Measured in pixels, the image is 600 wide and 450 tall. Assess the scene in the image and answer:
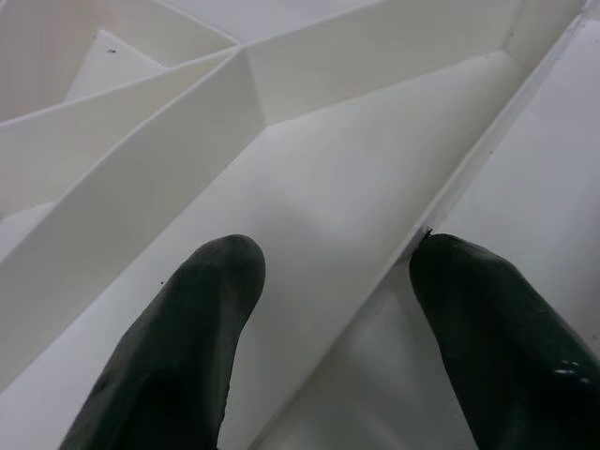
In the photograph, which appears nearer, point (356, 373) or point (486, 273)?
point (486, 273)

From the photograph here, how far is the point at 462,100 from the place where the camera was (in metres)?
0.136

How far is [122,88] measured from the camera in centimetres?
13.7

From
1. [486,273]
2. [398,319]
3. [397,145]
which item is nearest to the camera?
[486,273]

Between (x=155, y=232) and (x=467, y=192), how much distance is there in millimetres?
115

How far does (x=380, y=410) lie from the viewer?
0.304 ft

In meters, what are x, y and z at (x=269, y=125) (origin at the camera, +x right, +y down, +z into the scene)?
(-0.015, -0.041, 0.157)

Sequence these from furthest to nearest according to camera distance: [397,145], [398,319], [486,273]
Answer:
[397,145] → [398,319] → [486,273]

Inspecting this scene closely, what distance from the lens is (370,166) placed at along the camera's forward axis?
0.140 meters

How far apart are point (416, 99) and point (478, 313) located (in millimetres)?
97

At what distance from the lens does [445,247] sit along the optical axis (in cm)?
8.7

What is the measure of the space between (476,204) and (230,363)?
8.8 cm

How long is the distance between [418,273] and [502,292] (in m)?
0.029

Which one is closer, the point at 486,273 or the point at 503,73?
the point at 486,273

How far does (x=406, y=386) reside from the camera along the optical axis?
0.303 feet

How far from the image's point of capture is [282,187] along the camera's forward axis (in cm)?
13.9

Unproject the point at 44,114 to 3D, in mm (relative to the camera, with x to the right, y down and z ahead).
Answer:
(-102, -43, 145)

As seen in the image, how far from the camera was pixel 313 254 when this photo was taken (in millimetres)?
122

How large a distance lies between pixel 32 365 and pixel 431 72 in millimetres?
180

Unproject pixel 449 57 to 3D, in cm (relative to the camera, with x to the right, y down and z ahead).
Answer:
(5.8, -6.7, 15.2)

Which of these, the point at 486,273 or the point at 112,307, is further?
the point at 112,307

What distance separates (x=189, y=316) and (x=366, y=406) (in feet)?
0.185

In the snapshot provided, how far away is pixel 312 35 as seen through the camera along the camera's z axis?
0.494 ft
